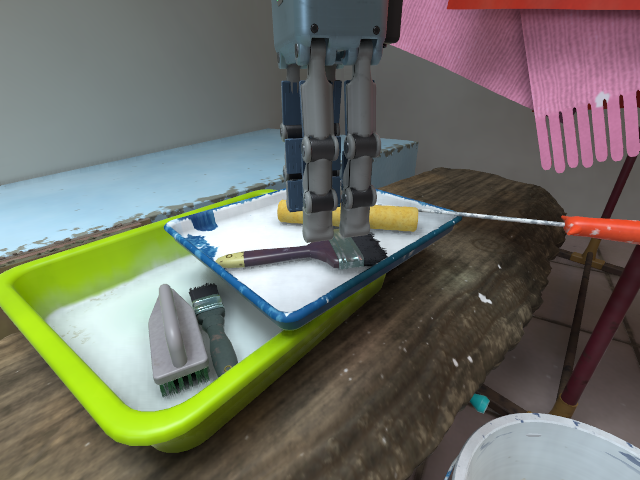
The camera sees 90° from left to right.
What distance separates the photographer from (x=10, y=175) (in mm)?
830

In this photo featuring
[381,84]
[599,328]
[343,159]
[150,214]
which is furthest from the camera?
[381,84]

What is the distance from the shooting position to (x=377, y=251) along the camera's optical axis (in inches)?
16.30

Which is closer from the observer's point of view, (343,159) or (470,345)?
(343,159)

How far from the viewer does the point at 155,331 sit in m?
0.378

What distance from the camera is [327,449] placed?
0.306 meters

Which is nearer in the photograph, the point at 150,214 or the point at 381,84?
the point at 150,214

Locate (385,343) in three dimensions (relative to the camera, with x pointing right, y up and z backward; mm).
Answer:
(83, -132, -410)

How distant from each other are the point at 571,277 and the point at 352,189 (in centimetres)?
127.8

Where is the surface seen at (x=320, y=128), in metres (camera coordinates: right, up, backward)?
(0.000, 0.066, -0.190)

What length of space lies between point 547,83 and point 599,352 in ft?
1.420

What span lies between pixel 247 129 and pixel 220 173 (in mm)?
716

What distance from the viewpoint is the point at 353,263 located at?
0.402m

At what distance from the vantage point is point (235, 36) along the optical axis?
1.347 metres

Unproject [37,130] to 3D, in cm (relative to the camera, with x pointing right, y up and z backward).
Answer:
(-75.1, 29.1, -85.7)

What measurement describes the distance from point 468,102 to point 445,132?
0.176 m

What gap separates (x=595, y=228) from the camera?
407 mm

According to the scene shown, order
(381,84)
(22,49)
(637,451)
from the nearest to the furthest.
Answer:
1. (637,451)
2. (22,49)
3. (381,84)

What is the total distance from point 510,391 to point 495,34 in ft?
2.356

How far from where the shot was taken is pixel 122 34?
3.217 ft

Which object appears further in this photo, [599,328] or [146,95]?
[146,95]

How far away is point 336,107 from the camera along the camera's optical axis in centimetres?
25.9

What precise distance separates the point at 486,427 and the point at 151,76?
130.1 centimetres
